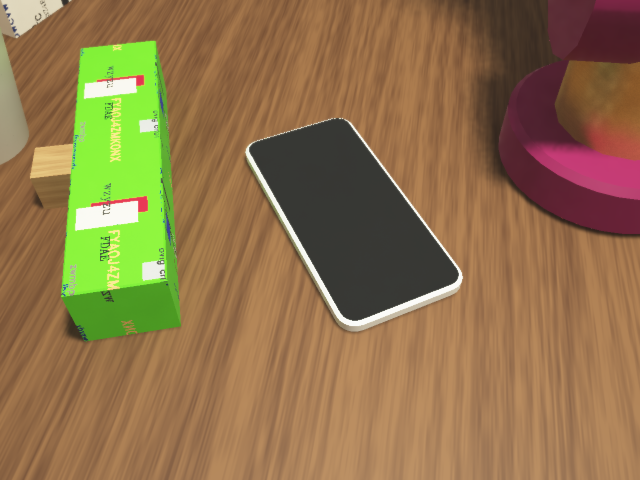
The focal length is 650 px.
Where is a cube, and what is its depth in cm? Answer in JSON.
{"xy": [52, 175], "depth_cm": 36.1}
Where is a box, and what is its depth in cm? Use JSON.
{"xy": [121, 198], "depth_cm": 33.0}
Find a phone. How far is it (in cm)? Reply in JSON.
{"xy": [351, 224], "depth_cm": 36.0}
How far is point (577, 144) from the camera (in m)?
0.362
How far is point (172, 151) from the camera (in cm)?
41.1
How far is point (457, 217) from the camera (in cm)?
37.4
